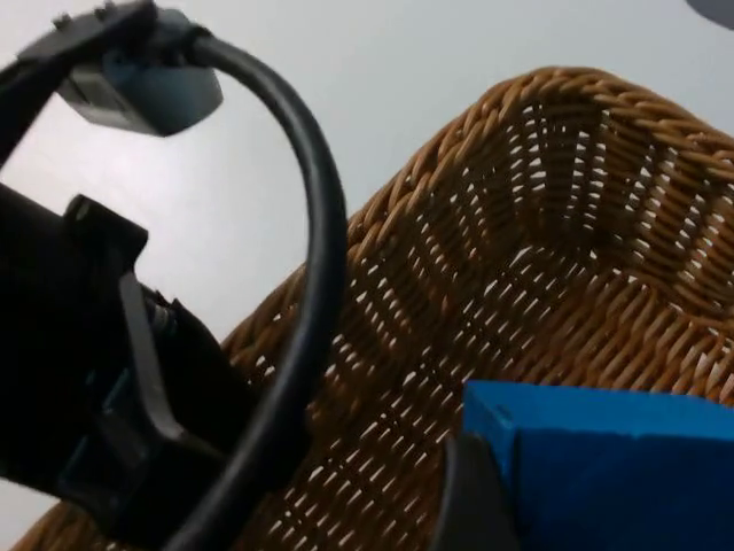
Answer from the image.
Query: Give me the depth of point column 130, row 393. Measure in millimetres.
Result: It's roughly 157 millimetres from the lens.
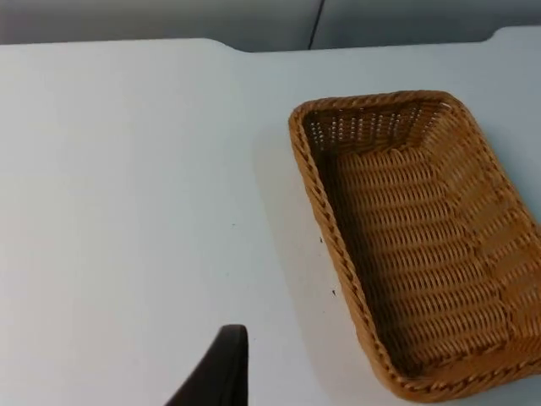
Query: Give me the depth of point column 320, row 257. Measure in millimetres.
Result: It's roughly 503 millimetres from the lens.
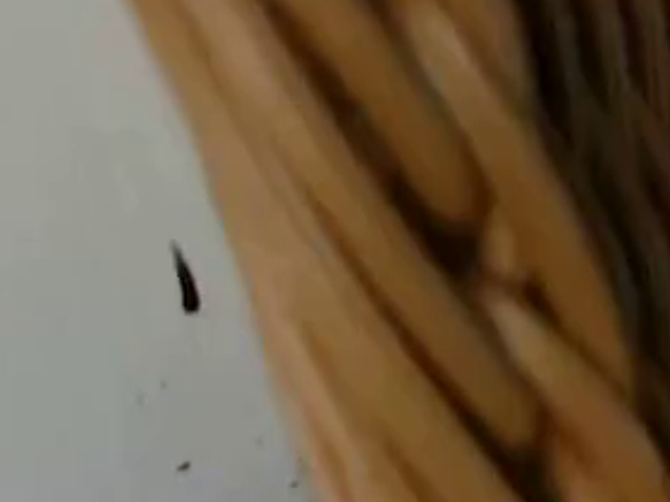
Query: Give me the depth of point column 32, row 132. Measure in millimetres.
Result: It's roughly 120 millimetres from the lens.
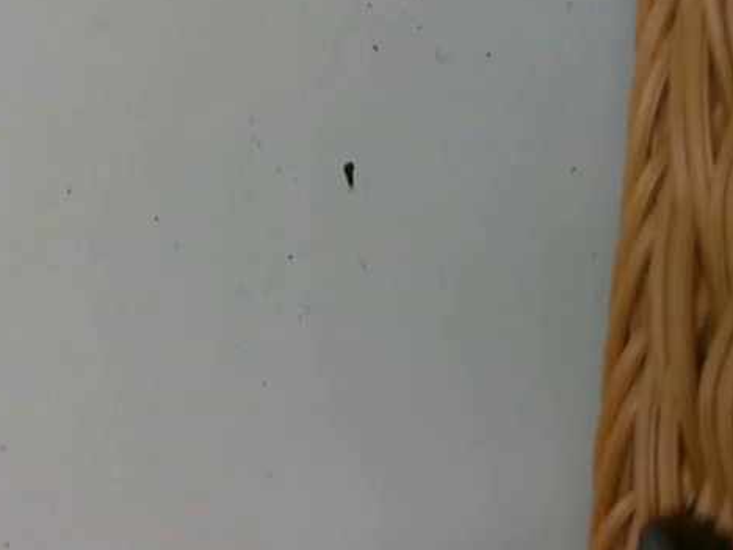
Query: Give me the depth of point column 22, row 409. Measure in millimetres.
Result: It's roughly 174 millimetres from the lens.
